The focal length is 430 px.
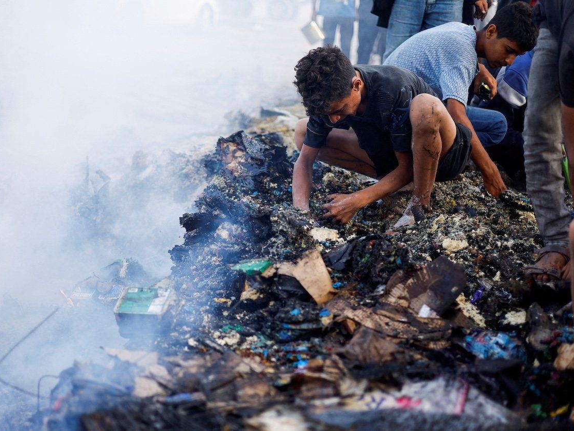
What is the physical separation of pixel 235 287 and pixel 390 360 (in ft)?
3.32

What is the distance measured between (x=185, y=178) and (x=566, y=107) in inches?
123

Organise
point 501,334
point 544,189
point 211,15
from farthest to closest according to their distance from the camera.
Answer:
1. point 211,15
2. point 544,189
3. point 501,334

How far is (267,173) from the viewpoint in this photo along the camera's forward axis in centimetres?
355

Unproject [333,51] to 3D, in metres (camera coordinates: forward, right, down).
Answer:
(2.63, 0.28, -1.00)

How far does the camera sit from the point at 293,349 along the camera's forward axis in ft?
6.40

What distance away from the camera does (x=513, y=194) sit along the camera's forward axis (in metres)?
3.40

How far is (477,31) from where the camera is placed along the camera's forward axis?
3442 millimetres

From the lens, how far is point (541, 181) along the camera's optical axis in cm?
250

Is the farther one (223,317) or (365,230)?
(365,230)

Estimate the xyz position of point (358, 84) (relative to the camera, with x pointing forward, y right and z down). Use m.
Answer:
(2.69, 0.44, -0.81)

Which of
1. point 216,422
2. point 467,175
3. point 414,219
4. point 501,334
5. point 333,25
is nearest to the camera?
point 216,422

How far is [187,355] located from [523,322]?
5.21 ft

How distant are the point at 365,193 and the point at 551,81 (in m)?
1.21

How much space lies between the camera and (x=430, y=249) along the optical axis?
8.78ft

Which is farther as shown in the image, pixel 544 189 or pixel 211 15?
pixel 211 15

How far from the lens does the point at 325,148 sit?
3.42 meters

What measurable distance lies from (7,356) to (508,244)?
3.24 meters

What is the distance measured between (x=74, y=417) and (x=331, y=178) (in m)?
2.59

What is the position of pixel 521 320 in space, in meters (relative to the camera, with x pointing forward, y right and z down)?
(2.11, 1.14, 0.51)

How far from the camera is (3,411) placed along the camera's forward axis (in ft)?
7.69

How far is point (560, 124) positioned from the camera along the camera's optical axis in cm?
241

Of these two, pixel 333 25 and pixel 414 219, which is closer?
pixel 414 219
